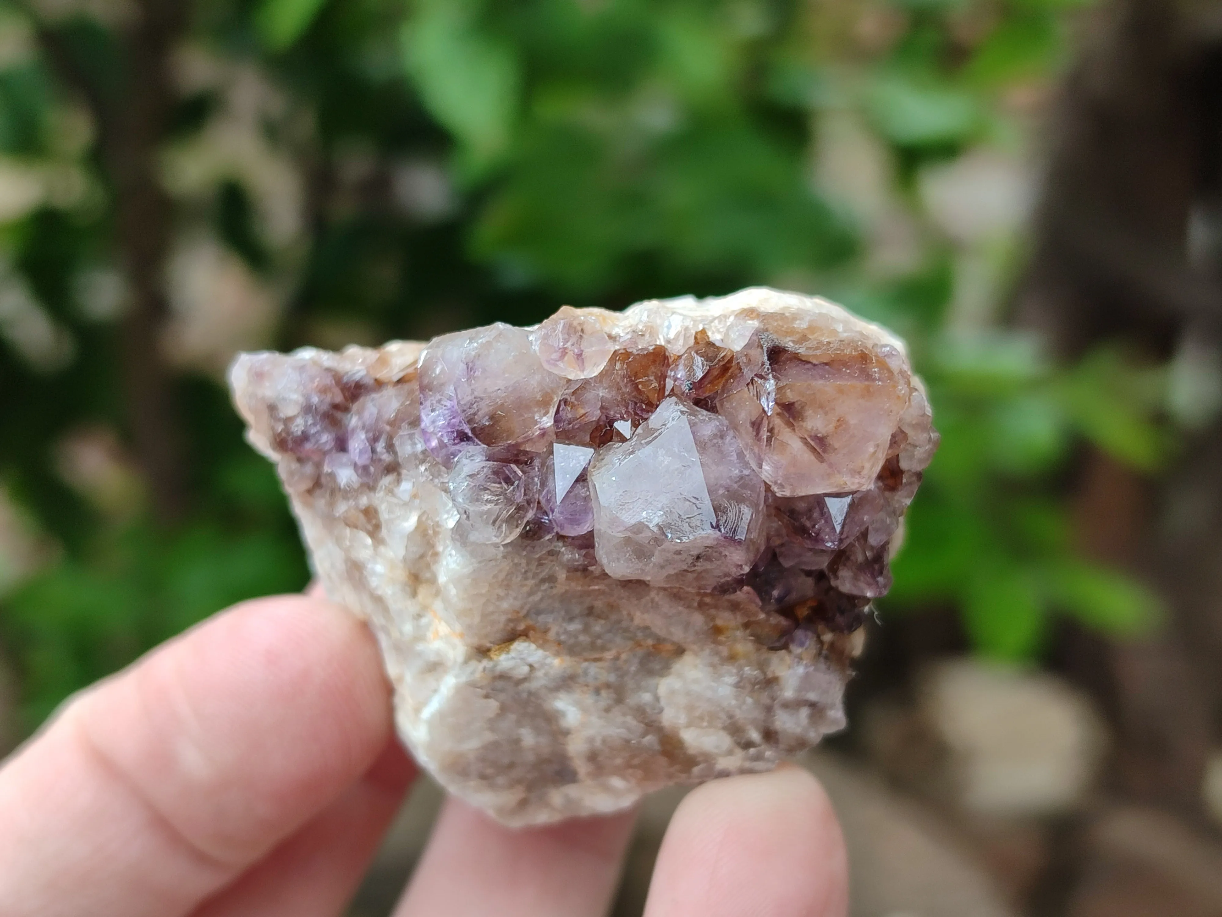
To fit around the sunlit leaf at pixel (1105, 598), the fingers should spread 17mm.
